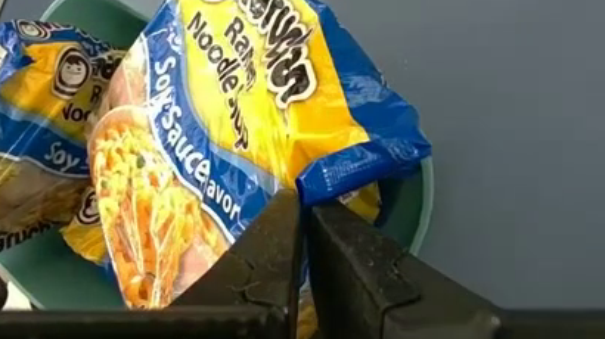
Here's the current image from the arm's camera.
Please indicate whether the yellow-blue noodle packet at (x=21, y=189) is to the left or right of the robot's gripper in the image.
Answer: left
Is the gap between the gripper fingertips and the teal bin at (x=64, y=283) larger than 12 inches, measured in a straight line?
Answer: no
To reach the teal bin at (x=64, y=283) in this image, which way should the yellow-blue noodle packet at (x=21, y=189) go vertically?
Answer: down
